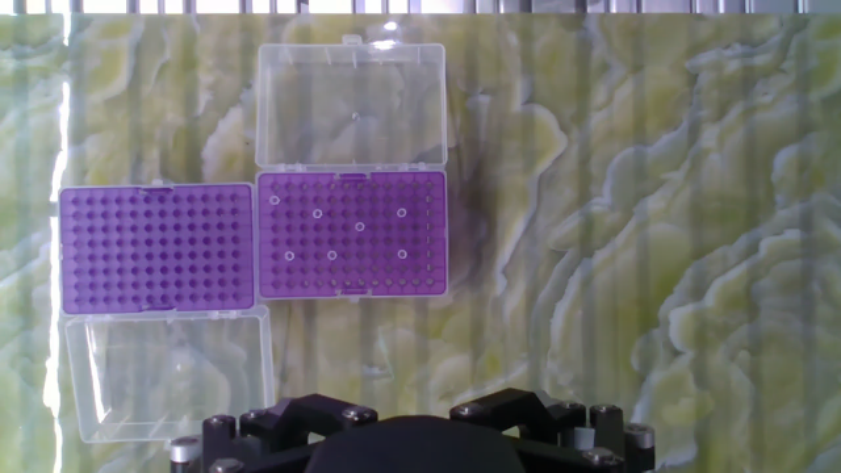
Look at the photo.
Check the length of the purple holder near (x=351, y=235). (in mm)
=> 119
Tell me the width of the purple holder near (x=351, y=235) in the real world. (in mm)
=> 78
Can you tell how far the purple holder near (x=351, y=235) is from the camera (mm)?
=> 377
